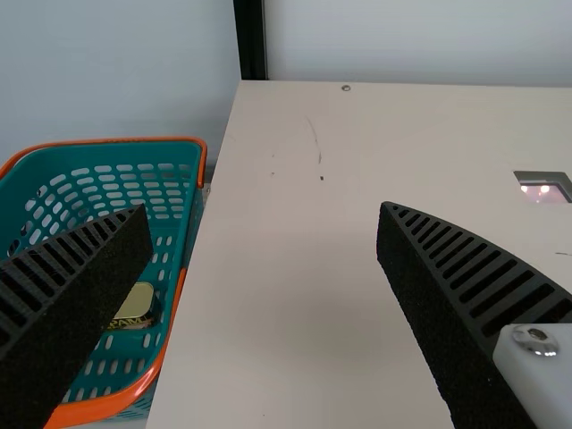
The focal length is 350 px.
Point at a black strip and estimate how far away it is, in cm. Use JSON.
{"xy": [255, 22], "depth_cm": 49.9}
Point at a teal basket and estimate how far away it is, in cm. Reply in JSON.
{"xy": [63, 187], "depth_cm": 55.0}
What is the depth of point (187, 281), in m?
0.322
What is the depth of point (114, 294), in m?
0.106
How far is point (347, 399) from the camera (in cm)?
25.7
